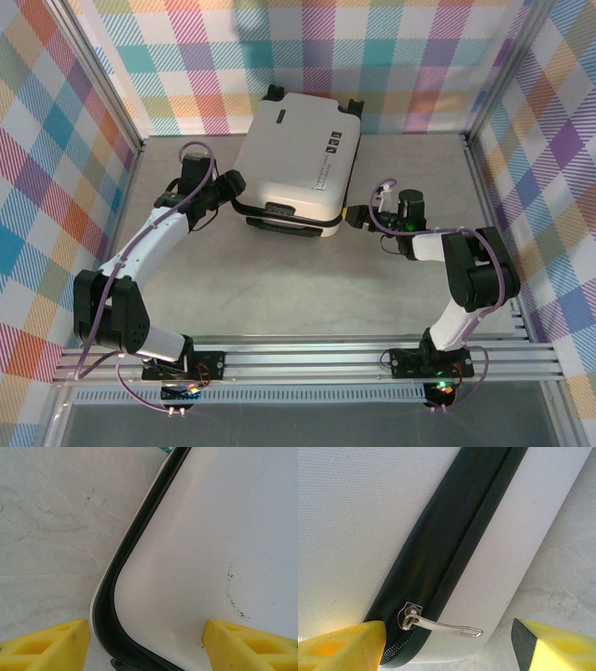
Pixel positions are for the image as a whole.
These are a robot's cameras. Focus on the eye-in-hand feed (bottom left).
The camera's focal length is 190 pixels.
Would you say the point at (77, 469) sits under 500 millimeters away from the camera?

Yes.

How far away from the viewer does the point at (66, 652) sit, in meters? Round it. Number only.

0.07

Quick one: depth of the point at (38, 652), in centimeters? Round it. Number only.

7

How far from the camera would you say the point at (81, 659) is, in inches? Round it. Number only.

3

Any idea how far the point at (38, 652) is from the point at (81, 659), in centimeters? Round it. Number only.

2

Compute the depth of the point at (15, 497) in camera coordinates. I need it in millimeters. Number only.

237

